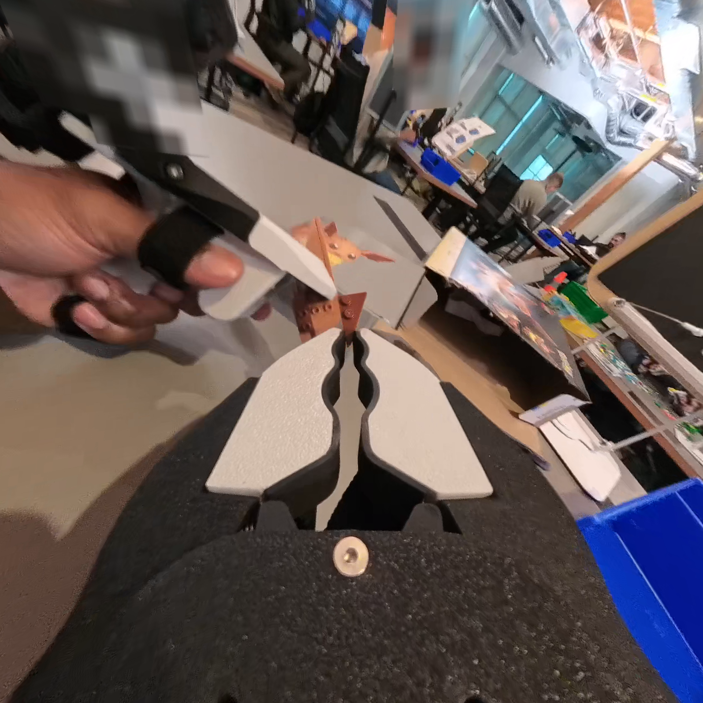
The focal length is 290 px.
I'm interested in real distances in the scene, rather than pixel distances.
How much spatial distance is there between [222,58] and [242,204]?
10.7cm

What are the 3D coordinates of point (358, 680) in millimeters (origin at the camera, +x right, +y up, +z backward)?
(1, -42, -38)

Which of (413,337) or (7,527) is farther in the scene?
(413,337)

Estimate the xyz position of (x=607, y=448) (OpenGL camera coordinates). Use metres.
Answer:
(0.375, -0.143, -0.433)

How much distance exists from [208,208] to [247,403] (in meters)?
0.099

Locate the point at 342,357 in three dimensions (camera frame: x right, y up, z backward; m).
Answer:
(-0.004, -0.002, -0.120)

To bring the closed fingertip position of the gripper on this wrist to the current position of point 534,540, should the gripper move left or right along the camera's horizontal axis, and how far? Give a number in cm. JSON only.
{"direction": "right", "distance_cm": 3.6}

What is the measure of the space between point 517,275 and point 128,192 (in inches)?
164.90

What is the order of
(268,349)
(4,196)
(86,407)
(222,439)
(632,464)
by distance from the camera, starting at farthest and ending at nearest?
(632,464) → (268,349) → (86,407) → (4,196) → (222,439)

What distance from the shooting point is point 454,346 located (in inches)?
16.93

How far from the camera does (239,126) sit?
1.715ft

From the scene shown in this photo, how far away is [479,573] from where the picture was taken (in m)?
0.048

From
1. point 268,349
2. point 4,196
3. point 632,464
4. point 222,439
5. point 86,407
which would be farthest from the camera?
point 632,464

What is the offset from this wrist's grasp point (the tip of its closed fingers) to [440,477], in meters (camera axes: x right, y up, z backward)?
(0.021, -0.037, 0.077)

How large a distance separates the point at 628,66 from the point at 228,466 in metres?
7.424

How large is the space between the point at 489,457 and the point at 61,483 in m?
0.186

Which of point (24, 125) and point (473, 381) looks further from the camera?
point (473, 381)

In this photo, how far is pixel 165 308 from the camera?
0.586ft

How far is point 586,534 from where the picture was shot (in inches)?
12.54

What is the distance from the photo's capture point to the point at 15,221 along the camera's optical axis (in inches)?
4.74

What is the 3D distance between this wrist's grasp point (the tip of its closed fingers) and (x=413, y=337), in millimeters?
254

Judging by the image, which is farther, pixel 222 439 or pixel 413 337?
pixel 413 337

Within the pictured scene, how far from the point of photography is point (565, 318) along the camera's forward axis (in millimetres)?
1478

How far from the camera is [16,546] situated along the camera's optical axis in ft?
0.396

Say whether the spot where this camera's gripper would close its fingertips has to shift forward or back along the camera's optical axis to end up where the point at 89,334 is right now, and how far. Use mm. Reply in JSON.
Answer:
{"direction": "forward", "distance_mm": 24}

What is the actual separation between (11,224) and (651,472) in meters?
1.993

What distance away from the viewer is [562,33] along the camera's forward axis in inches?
188.48
